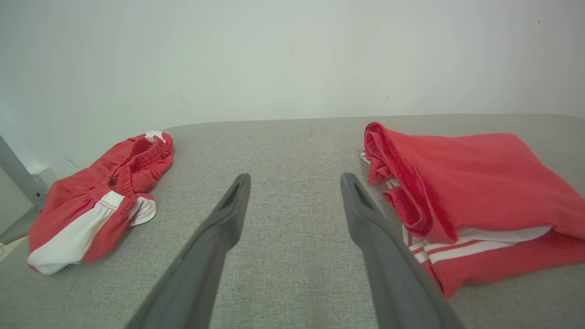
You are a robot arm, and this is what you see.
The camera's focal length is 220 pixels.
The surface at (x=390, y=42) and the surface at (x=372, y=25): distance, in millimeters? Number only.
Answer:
64
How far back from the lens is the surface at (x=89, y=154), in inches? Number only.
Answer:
27.6
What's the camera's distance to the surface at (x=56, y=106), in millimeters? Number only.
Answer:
618
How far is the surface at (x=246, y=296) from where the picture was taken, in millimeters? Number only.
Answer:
181
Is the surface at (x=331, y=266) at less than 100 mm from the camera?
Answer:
no
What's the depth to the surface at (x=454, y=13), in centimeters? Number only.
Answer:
53.1
